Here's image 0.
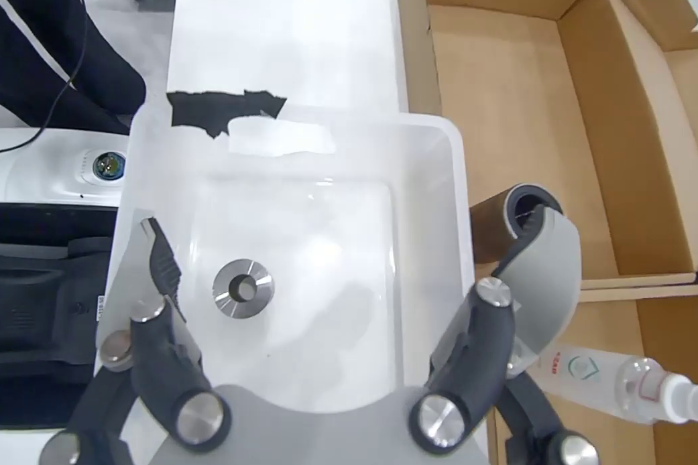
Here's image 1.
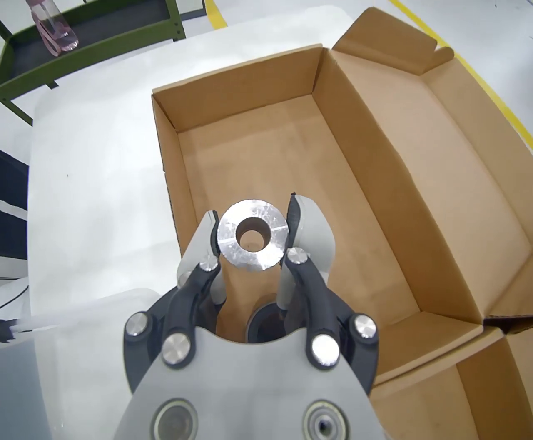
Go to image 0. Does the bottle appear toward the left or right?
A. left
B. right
B
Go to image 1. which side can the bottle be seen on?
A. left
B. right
A
